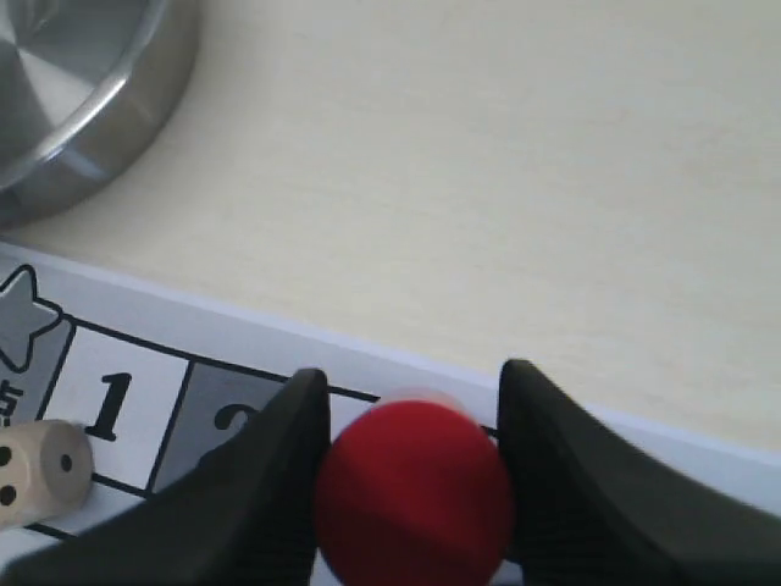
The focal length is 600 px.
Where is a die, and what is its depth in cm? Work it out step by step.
Pixel: (44, 454)
Endpoints: (46, 420), (46, 518)
Size in the image = 518 − 420 = 98 px
Actual size ≈ 2.9 cm
Depth = focal length × actual size / size in the image = 600 × 2.9 / 98 = 17.8 cm
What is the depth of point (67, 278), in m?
0.222
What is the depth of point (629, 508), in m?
0.066
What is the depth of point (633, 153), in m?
0.209
